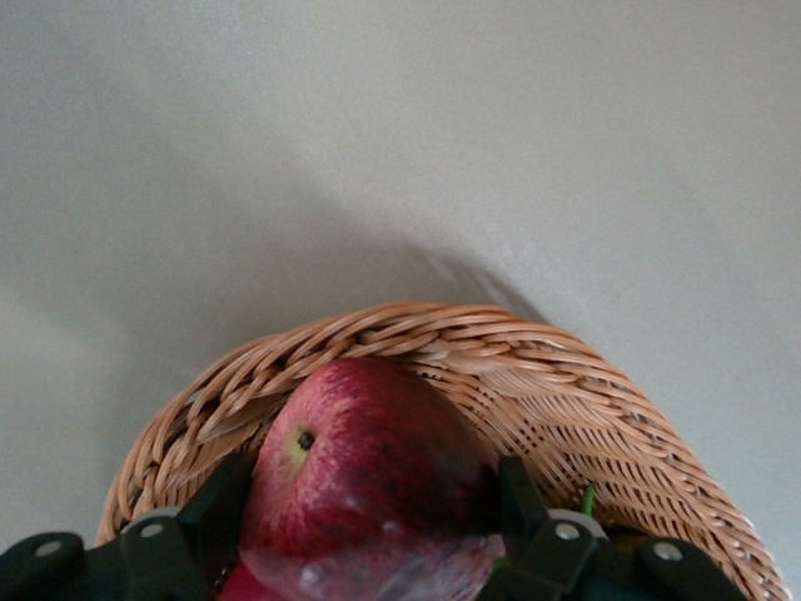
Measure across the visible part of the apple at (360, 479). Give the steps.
Physical size: about 6.9 cm
Edge pixels: (253, 479), (496, 479)
Apparent size = 496 - 253 = 243 px
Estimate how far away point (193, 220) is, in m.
0.206
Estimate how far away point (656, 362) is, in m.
0.252
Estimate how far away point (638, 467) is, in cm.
21.3
